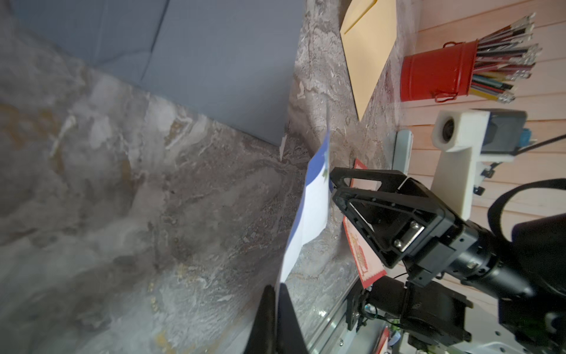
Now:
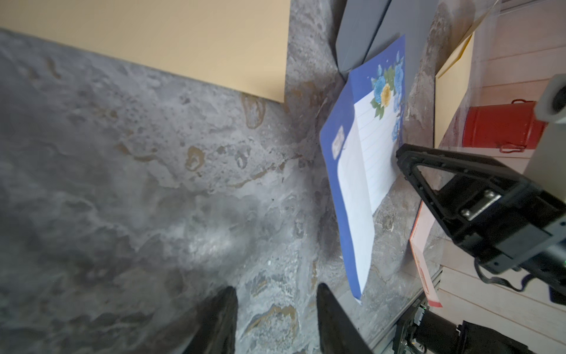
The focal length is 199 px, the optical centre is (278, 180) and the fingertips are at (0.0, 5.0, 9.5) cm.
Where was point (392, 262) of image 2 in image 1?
[322, 254]
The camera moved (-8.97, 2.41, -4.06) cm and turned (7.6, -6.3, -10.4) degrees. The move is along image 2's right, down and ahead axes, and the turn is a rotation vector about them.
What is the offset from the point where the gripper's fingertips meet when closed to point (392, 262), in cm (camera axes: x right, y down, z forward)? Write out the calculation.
Same point in image 1: (322, 254)
Lens distortion: small
Corrected for the turn = (322, 254) rotated by (-7.6, 6.3, 10.4) degrees = (331, 298)
Shift in x = 331 − 392 = -61 px
Pixels from centre = 331 − 278 = 53 px
Depth = (focal length × move right − pixels from centre × move ahead) ÷ shift = (199 × (-8.97) − 53 × (-4.06)) ÷ (-61) = (-1785.03 − (-215.18)) ÷ (-61) = -1569.85 ÷ (-61) = 25.7 cm
Right of the camera ≈ 14.8 cm
Down from the camera ≈ 9.9 cm
Offset = (right, down, depth) − fingertips = (14.8, 9.9, 25.7) − (0.0, 5.0, 9.5) = (14.8, 4.9, 16.2) cm
Is that point where the fingertips would close? no
